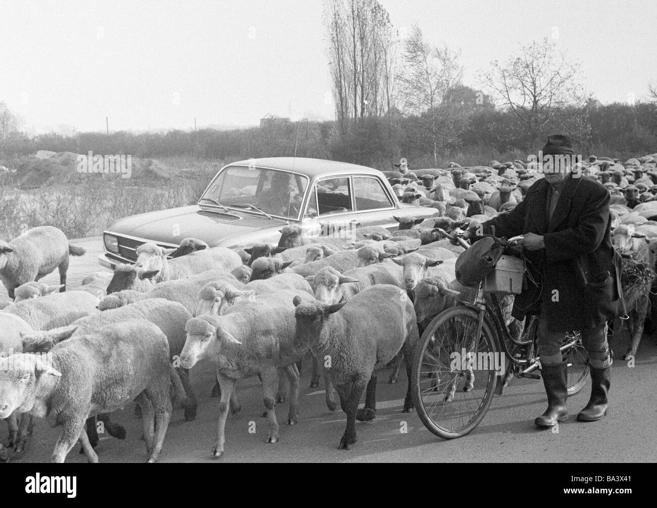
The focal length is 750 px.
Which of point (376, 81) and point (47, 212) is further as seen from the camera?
point (376, 81)

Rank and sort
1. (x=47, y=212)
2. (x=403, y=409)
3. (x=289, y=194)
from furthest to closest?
(x=47, y=212), (x=289, y=194), (x=403, y=409)

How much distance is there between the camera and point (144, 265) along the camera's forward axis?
333 inches

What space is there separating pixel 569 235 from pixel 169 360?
3.24 meters

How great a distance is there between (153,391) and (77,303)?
75.7 inches

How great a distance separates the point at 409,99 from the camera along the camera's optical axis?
45875 mm

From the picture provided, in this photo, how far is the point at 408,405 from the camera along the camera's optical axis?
6.56 metres

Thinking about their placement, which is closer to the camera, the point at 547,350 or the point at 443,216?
the point at 547,350

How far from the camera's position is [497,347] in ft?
19.3

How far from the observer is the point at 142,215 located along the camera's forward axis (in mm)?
11070

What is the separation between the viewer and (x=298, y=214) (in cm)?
1019

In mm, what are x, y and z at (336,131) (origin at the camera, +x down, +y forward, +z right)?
(-8077, 49219, 516)

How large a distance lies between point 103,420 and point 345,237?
5295mm

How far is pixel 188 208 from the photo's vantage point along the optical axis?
11.4 meters

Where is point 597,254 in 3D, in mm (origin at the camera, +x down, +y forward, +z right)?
(2, 5719, 2061)

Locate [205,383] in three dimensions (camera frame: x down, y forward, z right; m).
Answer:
(1.34, 7.72, -1.27)

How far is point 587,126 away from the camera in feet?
160

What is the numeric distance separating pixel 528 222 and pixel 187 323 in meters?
2.82

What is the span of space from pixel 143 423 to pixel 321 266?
308 cm

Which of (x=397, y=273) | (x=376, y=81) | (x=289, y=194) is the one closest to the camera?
(x=397, y=273)

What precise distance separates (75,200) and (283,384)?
17.7 m

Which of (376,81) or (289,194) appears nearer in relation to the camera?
(289,194)

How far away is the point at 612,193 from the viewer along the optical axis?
15.4 m
